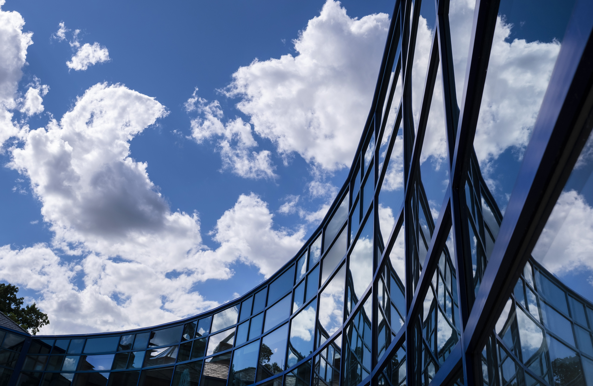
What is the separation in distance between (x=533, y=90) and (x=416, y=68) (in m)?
4.81

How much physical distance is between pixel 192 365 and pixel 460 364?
18.9 meters

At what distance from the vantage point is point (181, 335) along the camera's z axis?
21.6 m

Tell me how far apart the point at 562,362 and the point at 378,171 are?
26.1 feet

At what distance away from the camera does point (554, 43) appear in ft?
7.68

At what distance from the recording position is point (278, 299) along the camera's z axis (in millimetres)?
17828

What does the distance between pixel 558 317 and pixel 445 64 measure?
3.48 metres

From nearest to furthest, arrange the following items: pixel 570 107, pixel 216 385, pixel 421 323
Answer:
pixel 570 107
pixel 421 323
pixel 216 385

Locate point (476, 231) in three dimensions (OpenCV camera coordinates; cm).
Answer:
(175, 37, 374)

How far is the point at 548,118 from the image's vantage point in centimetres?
214

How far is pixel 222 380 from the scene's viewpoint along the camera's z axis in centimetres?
1817

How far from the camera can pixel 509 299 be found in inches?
116

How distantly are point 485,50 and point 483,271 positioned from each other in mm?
2007

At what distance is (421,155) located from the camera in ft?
20.6

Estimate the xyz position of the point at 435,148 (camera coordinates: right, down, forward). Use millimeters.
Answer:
(1977, -630, 5492)

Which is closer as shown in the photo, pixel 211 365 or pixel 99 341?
pixel 211 365

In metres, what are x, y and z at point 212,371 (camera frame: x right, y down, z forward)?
(-4.13, 8.78, 18.92)

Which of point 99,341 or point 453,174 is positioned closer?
point 453,174

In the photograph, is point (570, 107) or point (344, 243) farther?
point (344, 243)

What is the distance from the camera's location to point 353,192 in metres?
13.8

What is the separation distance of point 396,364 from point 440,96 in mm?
4691

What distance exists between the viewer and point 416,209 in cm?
641

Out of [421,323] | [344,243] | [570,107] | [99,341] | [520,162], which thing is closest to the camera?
[570,107]
